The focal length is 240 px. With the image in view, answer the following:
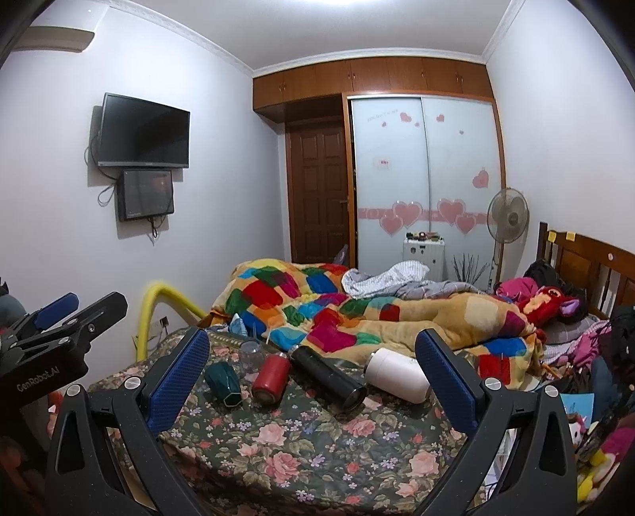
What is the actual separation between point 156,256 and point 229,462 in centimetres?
141.3

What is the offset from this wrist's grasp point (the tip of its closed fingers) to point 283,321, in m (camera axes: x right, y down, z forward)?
(-0.101, 0.192, 0.807)

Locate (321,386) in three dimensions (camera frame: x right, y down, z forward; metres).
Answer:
(0.024, 0.243, 0.441)

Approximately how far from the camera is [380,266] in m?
2.32

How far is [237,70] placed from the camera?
6.220 feet

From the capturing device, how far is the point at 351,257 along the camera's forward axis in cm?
237.9

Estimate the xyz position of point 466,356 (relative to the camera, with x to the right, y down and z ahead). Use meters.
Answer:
(0.447, 0.266, 0.556)

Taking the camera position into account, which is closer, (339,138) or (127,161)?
(127,161)

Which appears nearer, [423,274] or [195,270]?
[423,274]

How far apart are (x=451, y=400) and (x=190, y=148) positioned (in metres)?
2.00

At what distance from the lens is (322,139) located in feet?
9.11

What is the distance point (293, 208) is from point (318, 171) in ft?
1.92

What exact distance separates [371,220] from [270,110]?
66.28 inches

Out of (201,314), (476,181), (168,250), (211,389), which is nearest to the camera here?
(211,389)

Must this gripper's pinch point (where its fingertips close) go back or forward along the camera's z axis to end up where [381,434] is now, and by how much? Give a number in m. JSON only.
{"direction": "forward", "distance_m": 0.215}

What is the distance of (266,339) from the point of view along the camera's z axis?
2.602 ft

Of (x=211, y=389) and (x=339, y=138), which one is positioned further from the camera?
(x=339, y=138)

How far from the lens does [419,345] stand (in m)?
0.10

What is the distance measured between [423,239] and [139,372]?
203.7 centimetres

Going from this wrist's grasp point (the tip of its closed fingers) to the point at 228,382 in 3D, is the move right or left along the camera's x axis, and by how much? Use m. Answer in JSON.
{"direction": "left", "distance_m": 0.166}

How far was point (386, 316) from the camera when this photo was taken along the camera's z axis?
2.975 ft

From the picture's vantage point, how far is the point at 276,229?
3.03 metres

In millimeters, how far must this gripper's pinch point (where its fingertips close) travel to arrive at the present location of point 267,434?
375

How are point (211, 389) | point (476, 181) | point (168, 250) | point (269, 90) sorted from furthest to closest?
point (269, 90) → point (476, 181) → point (168, 250) → point (211, 389)

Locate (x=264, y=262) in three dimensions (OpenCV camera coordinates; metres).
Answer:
(-0.242, -0.002, 1.304)

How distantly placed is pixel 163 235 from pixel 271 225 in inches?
63.81

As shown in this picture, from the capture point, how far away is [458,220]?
1952 millimetres
